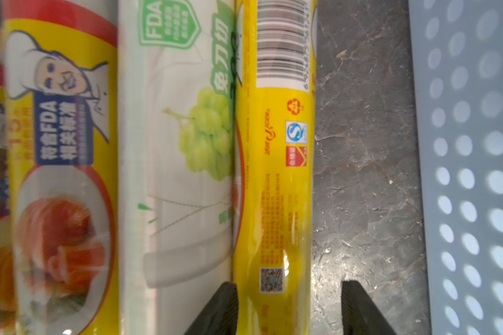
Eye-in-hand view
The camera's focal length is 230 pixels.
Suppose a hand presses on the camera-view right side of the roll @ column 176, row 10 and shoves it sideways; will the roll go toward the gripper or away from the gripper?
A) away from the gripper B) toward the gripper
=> A) away from the gripper
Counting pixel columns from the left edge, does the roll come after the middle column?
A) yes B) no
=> B) no
